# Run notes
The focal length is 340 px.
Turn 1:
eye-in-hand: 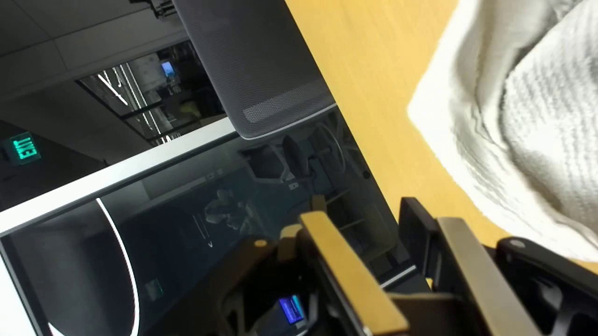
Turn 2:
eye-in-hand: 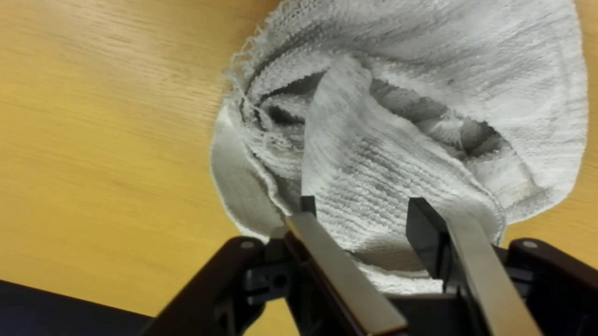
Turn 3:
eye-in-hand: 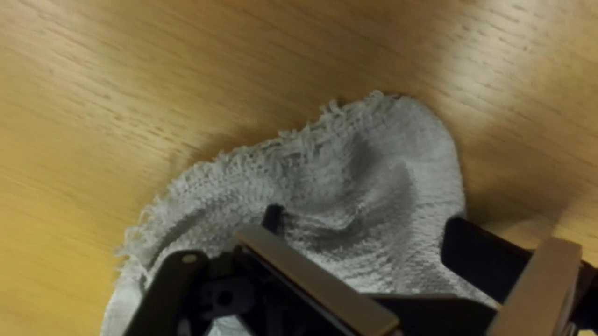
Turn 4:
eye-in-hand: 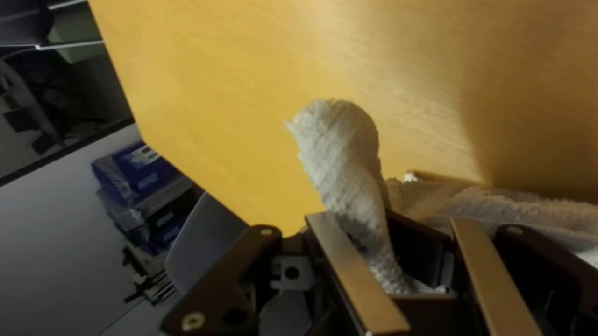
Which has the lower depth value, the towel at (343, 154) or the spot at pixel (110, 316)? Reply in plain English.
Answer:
Comparing how far the towel at (343, 154) and the spot at pixel (110, 316) are from the camera, the nearer is the towel at (343, 154).
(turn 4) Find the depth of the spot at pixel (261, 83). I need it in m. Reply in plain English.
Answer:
The spot at pixel (261, 83) has a depth from the camera of 0.40 meters.
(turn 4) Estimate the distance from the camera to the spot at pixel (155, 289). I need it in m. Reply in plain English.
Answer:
Along the camera's viewing axis, the spot at pixel (155, 289) is 4.95 meters out.
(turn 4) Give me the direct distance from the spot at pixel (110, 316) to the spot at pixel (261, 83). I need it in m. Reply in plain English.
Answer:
The spot at pixel (261, 83) lies at a distance from the spot at pixel (110, 316) of about 5.39 meters.
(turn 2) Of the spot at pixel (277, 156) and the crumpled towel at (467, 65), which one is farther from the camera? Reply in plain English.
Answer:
As for the crumpled towel at (467, 65) and the spot at pixel (277, 156), the farther away is the spot at pixel (277, 156).
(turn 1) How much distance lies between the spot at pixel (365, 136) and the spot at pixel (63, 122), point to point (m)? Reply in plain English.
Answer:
Straight-line distance, the spot at pixel (365, 136) to the spot at pixel (63, 122): 4.95 meters.
